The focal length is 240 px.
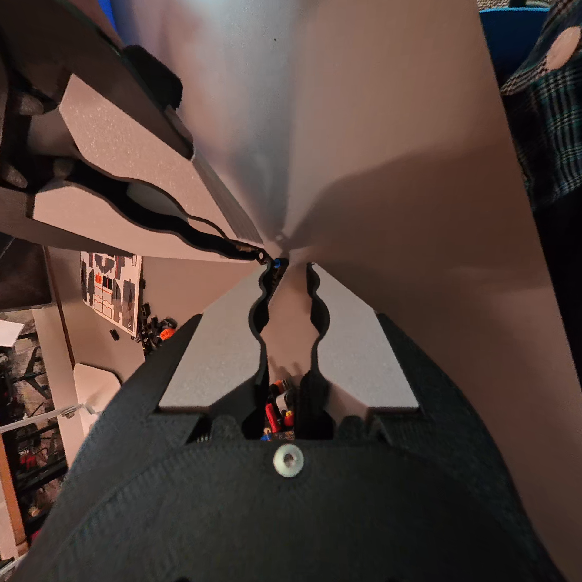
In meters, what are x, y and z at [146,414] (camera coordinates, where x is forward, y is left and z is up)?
(0.061, 0.036, -0.031)

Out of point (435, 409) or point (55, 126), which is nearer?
point (435, 409)

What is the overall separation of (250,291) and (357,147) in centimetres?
10.3

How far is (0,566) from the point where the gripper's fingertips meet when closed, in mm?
1808

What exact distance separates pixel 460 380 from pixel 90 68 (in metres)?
0.20

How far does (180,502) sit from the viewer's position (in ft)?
0.14

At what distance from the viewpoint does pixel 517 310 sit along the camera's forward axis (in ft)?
0.36

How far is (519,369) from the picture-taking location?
4.41 inches

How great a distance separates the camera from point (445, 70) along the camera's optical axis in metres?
0.11

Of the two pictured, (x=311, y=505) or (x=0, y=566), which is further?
(x=0, y=566)

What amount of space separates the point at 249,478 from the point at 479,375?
125 millimetres

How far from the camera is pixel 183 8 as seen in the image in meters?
0.19

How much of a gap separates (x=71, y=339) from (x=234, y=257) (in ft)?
1.43

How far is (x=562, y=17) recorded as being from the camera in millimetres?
91

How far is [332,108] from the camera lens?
14.2 cm

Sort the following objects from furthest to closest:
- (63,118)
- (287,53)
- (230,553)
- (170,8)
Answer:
(170,8)
(287,53)
(63,118)
(230,553)

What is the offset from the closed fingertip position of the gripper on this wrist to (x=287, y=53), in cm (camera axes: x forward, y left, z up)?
(0.1, 0.2, 13.2)

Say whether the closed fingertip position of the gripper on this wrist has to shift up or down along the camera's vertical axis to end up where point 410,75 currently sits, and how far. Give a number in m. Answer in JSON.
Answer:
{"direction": "up", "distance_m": 0.091}

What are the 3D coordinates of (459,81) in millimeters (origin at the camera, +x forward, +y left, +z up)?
(111, -77, 96)

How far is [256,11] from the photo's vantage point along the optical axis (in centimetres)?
16.0

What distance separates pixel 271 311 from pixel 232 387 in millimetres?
116

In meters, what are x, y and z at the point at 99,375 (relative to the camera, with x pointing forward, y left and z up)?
(0.355, 0.278, -0.123)

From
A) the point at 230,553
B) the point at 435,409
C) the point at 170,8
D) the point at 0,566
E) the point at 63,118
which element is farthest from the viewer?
the point at 0,566

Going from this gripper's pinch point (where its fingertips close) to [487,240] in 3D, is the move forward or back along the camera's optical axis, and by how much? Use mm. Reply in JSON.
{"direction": "back", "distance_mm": 39}

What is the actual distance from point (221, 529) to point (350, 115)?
0.17 meters

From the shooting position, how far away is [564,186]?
0.10 metres

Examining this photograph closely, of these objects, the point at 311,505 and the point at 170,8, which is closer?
the point at 311,505
